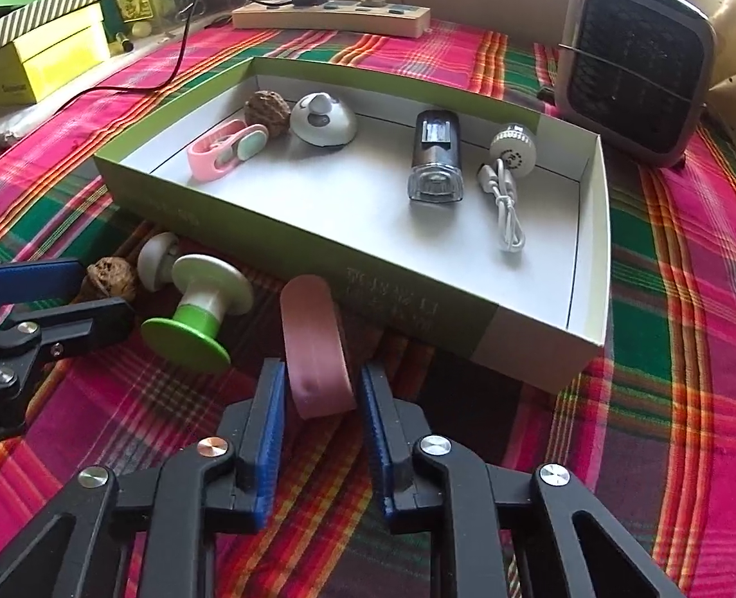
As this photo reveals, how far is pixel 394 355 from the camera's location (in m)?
0.145

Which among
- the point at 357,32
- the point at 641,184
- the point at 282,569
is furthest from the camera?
the point at 357,32

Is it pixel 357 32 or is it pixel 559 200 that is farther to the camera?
pixel 357 32

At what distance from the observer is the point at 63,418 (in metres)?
0.117

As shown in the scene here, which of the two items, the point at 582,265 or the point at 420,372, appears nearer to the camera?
the point at 420,372

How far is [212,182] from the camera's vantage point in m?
0.200

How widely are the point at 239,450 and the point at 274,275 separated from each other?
93mm

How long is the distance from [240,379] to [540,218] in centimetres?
16.0

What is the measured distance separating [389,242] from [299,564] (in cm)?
13.4

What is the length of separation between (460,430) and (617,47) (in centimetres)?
26.1

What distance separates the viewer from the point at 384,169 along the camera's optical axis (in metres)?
0.207

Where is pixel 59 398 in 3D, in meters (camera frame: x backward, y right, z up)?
(-0.122, -0.124, -0.044)

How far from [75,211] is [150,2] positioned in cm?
48.5

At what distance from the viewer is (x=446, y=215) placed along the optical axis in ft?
0.616

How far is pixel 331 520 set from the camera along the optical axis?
10.9cm

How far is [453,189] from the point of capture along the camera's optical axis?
182 mm

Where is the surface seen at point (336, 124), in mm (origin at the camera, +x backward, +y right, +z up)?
(-211, -16, 100)

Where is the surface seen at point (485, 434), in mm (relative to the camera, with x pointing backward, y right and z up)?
(-127, 41, -47)

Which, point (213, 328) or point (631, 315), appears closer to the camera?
point (213, 328)

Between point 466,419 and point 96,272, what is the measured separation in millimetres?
152

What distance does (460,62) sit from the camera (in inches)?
13.00

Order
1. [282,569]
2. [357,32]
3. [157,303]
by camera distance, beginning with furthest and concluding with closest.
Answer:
1. [357,32]
2. [157,303]
3. [282,569]

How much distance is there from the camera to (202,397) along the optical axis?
0.429ft
